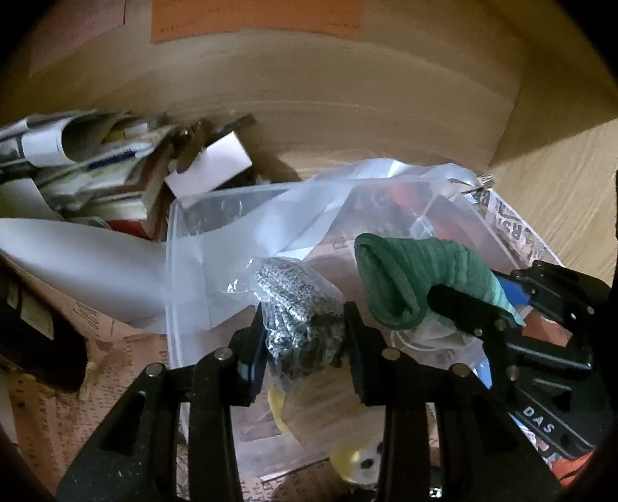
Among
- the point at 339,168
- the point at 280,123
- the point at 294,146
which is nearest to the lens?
the point at 280,123

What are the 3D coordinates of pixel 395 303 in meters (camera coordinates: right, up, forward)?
(0.047, -0.029, 0.120)

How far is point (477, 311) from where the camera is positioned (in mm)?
92

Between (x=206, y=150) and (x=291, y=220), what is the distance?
0.097 m

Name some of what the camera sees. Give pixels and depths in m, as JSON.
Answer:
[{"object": "bagged grey glove", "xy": [299, 309], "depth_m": 0.093}]

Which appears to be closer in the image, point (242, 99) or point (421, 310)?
point (421, 310)

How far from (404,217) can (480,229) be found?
95mm

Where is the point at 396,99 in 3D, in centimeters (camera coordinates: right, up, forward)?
(10.4, 18.0, 22.8)

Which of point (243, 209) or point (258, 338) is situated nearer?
point (258, 338)

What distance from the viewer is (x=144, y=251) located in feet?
0.476

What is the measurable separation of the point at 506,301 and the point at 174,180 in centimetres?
24.7

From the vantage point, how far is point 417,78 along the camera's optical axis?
207mm

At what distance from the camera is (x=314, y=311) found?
0.308 ft

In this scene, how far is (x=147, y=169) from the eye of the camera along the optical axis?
13.7 centimetres

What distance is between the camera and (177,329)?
0.089 meters

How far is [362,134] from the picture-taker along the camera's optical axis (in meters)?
0.259

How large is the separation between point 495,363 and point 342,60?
0.271 metres

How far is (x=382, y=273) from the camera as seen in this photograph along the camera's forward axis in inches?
4.96
